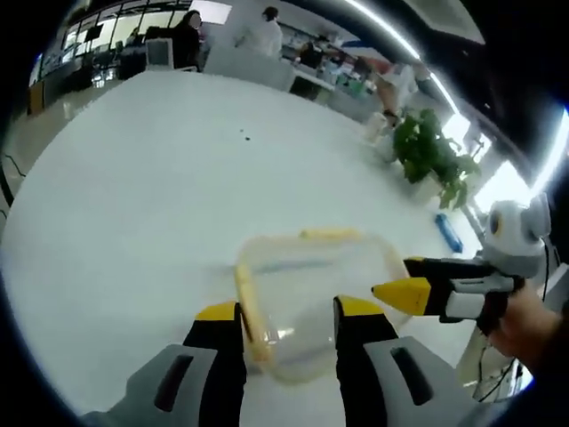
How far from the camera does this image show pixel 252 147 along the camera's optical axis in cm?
34.9

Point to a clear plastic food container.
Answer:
(311,303)

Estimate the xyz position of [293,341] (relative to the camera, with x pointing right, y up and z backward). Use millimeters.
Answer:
(4, -122, -150)

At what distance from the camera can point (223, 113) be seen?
405 millimetres

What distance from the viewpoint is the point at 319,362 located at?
0.460 feet

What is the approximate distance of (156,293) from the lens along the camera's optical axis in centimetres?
13.3

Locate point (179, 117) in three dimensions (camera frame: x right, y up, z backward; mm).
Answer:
(-244, 209, -324)

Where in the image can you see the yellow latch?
[252, 307]

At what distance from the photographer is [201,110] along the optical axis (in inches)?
14.89

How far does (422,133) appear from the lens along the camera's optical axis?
1.497 ft

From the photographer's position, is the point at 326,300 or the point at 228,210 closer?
the point at 326,300

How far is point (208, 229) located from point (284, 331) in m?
0.139

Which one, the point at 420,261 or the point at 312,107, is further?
the point at 312,107

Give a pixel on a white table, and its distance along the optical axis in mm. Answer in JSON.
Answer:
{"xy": [142, 205], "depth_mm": 179}

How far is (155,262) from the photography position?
150mm

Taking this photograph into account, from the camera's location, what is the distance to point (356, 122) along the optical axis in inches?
40.23

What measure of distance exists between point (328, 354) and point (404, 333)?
15.2cm

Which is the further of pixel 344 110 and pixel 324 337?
pixel 344 110

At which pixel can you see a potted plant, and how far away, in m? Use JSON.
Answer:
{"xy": [431, 156], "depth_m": 0.444}

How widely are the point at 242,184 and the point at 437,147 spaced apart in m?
0.572

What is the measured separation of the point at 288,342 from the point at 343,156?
0.491 meters
